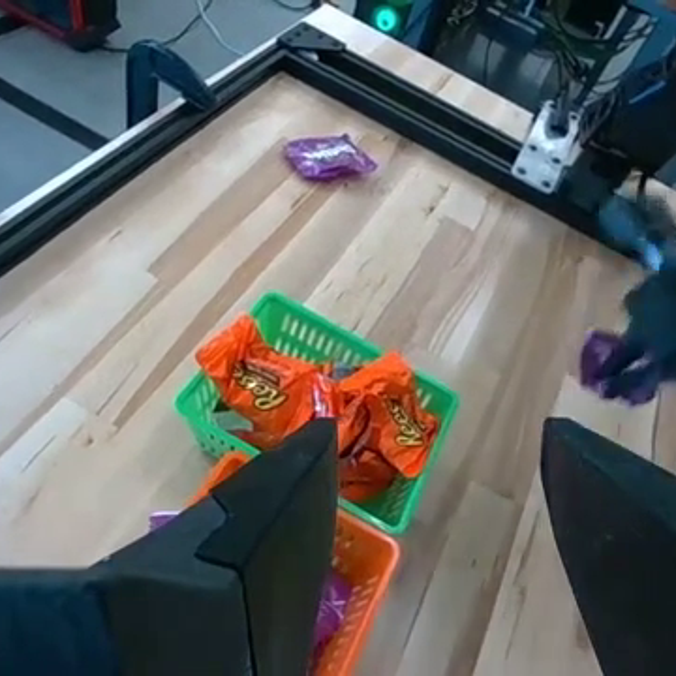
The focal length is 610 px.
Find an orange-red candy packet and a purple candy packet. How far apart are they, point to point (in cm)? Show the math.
Orange-red candy packet: pixel (273, 385), depth ~ 37.3 cm
Purple candy packet: pixel (645, 393), depth ~ 40.6 cm
Offset across the image ~ 24.2 cm
Depth offset = 40.6 - 37.3 = 3.3 cm
Total distance = sqrt(offset across the image**2 + depth offset**2) = sqrt(24.2**2 + 3.3**2) = 24.4 cm
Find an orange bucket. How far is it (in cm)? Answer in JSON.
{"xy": [365, 554], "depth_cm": 34.7}
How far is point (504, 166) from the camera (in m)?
0.67
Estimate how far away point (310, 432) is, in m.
0.10
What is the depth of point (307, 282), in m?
0.51
